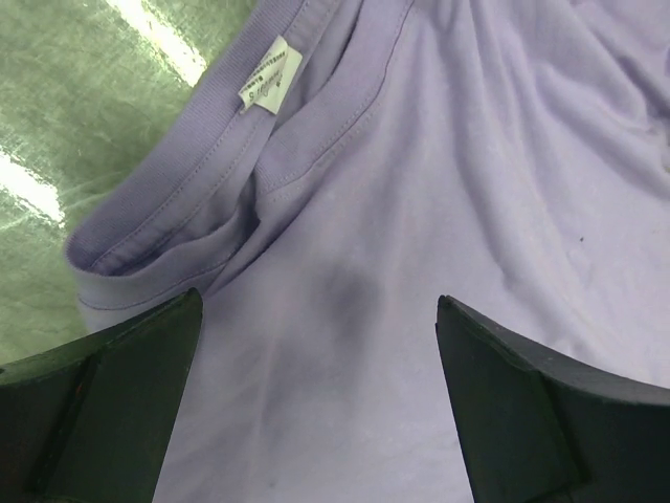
Is the spot at [135, 216] more distant from the camera than 100 mm? (Y/N)
Answer: Y
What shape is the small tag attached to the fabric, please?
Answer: The tag is roughly rectangular.
How far does the camera sit from the label at [270, 77]?
Answer: 159 mm
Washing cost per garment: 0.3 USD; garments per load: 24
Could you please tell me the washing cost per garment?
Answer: The washing cost is 0.3 USD per garment.
The spot at [577, 218] — depth?
Answer: 263 mm
what is distance of the spot at [179, 215] to the camera
Answer: 160 mm
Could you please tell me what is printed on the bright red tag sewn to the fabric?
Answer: The tag is white, not red.
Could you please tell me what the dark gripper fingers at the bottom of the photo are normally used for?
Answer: They are normally used for grasping and holding objects.
